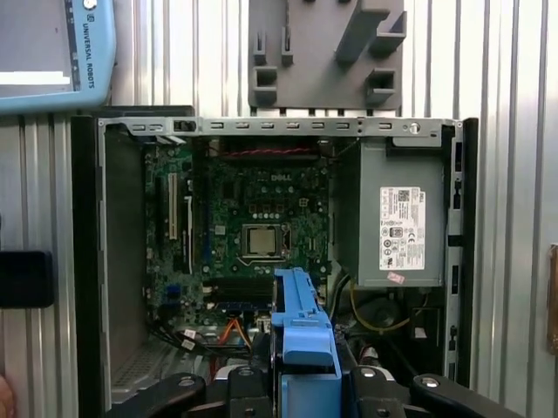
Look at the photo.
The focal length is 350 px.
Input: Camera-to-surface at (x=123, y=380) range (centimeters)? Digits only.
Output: 35.8
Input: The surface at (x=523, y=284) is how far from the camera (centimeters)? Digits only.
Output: 48.5
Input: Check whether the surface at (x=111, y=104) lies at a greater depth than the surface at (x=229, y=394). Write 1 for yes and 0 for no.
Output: 1
